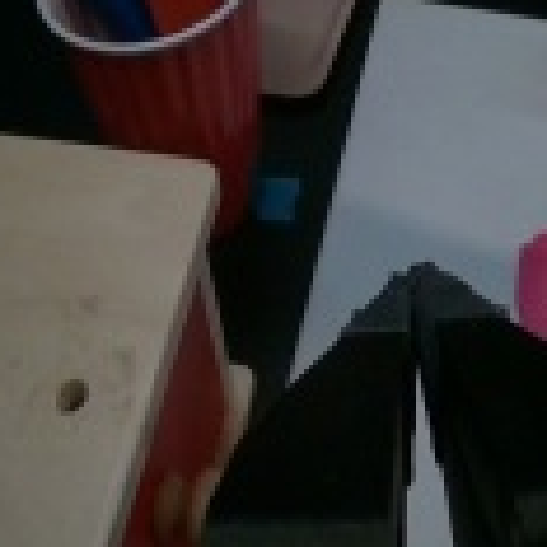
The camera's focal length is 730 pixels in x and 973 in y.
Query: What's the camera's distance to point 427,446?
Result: approx. 30.9 cm
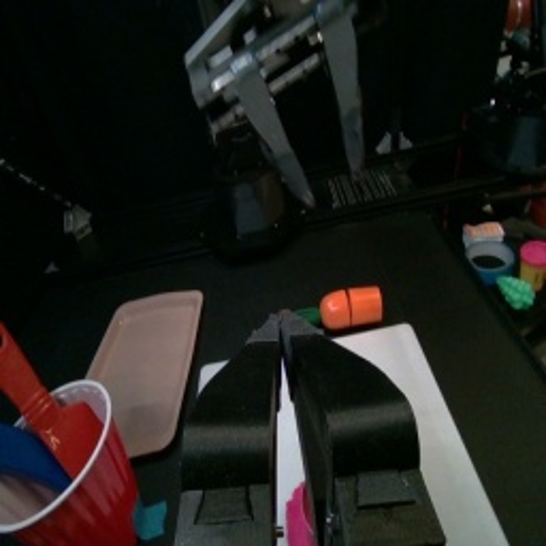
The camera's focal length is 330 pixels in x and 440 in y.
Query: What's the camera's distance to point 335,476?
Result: approx. 7.2 cm
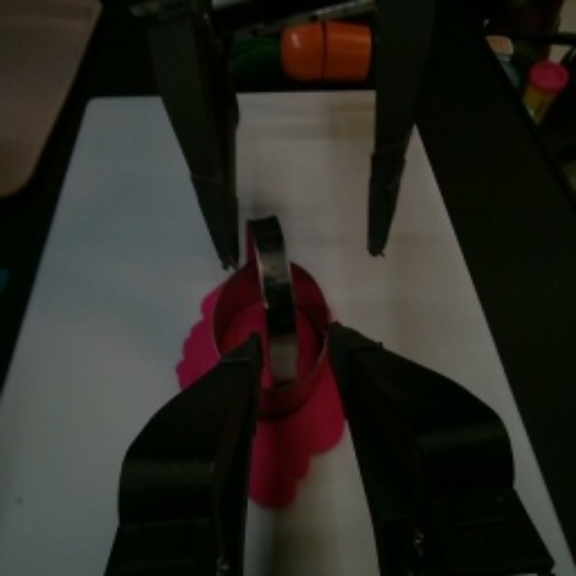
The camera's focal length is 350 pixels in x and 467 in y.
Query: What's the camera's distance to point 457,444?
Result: approx. 7.3 cm
